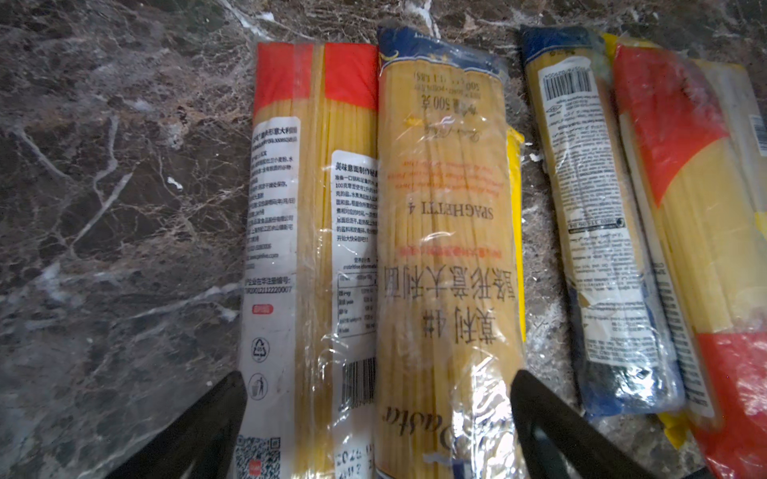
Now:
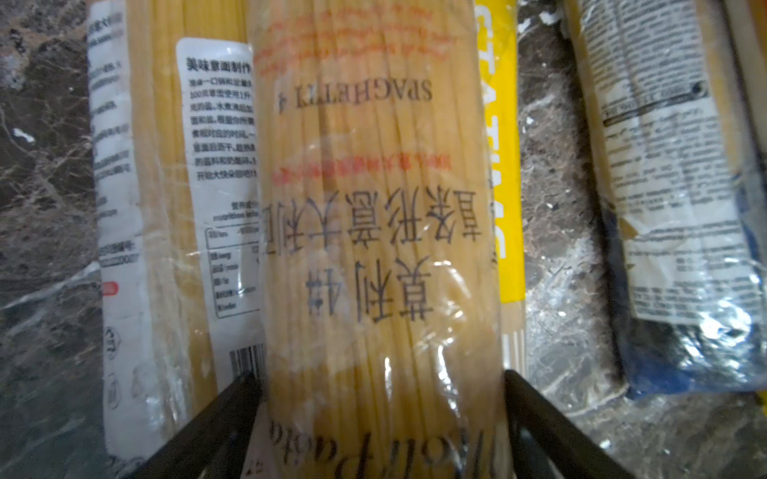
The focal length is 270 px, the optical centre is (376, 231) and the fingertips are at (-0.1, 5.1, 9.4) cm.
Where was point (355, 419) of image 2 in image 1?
[449, 404]
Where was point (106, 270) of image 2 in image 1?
[260, 296]
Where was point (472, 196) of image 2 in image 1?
[510, 274]
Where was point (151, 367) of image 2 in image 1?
[292, 369]
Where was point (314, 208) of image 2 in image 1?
[430, 273]
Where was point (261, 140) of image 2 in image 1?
[393, 225]
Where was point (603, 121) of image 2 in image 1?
[568, 230]
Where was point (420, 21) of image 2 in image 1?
[487, 174]
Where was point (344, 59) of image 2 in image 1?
[448, 190]
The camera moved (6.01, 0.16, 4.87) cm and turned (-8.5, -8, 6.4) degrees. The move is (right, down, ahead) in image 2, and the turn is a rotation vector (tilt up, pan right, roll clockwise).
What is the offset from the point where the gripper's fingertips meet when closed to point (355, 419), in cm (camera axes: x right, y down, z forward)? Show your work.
Same point in image 1: (449, 404)
Lens distortion: small
Without the rotation = (449, 404) rotated by (8.5, 8, -6.4) degrees = (500, 349)
Shift in x = 500 - 355 = 145 px
Pixels from centre = 500 - 376 = 124 px
Depth = (focal length × move right - pixels from centre × move ahead) / shift = (270 × 6.01 - 124 × 4.87) / 145 = (1622.7 - 603.88) / 145 = 1018.82 / 145 = 7.0 cm
Right of the camera ≈ -0.5 cm
Down from the camera ≈ 4.6 cm
Offset = (right, down, depth) - fingertips = (-0.5, 4.6, 7.0) - (-0.1, 5.1, 9.4) = (-0.4, -0.5, -2.4) cm
Would the fingertips close on that exact spot? maybe
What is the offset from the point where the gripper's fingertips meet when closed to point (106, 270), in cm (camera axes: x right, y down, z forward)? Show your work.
Same point in image 1: (260, 296)
Lens distortion: small
Without the rotation = (260, 296) rotated by (8.5, 8, -6.4) degrees = (310, 262)
Shift in x = 310 - 106 = 204 px
Pixels from centre = 310 - 376 = -66 px
Depth = (focal length × move right - pixels from centre × move ahead) / shift = (270 × 6.01 - (-66) × 4.87) / 204 = (1622.7 - (-321.42)) / 204 = 1944.12 / 204 = 9.5 cm
Right of the camera = (x - centre x) × depth / focal length = (106 - 376) × 9.5 / 270 = -9.5 cm
Down from the camera = (y - centre y) × depth / focal length = (270 - 231) × 9.5 / 270 = 1.4 cm
Offset = (right, down, depth) - fingertips = (-9.5, 1.4, 9.5) - (-0.1, 5.1, 9.4) = (-9.4, -3.7, 0.1) cm
Would the fingertips close on that exact spot? no
